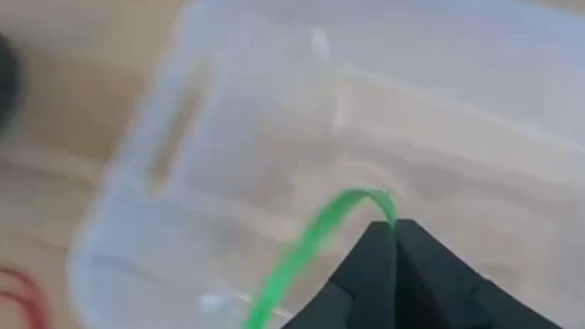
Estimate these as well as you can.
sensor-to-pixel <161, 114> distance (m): 0.229
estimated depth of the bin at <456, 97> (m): 0.203
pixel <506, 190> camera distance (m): 0.193
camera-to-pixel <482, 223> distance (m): 0.193
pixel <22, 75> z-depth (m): 0.246
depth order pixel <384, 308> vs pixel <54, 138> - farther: pixel <54, 138>
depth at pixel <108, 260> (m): 0.223
